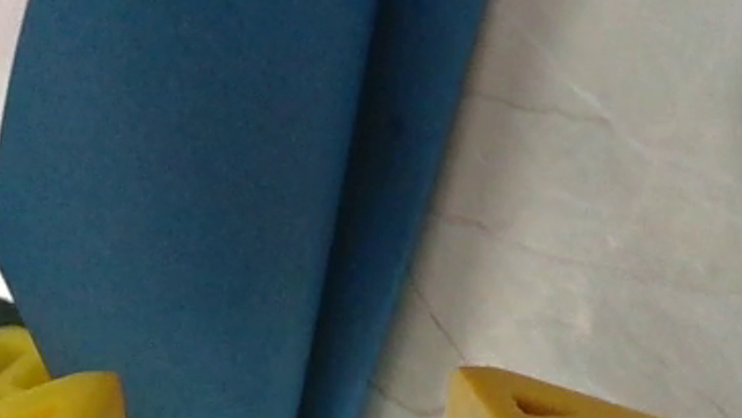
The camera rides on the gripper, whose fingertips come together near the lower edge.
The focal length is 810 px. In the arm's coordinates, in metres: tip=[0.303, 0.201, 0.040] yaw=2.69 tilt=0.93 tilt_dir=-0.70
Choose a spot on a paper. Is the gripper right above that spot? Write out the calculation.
Paper: pixel (238, 68)
Spot straight below the gripper: (457, 328)
Offset right in the image ≈ -0.017 m
Offset up in the image ≈ 0.037 m
Image right, in the arm's axes = (cos(yaw), sin(yaw)) = (cos(2.69), sin(2.69)) = (-0.900, 0.436)
Image up, in the arm's axes = (-sin(yaw), cos(yaw)) = (-0.436, -0.900)
Move = offset right * image right + offset up * image up = -0.017 * (-0.900, 0.436) + 0.037 * (-0.436, -0.900) = (-0.001, -0.041) m
New position = tip + move = (0.303, 0.201) + (-0.001, -0.041) = (0.302, 0.160) m
Distance to move = sqrt((-0.001)^2 + (-0.041)^2) = 0.041 m
Lined up (within 0.02 m)? 0.041 >= 0.02, so no
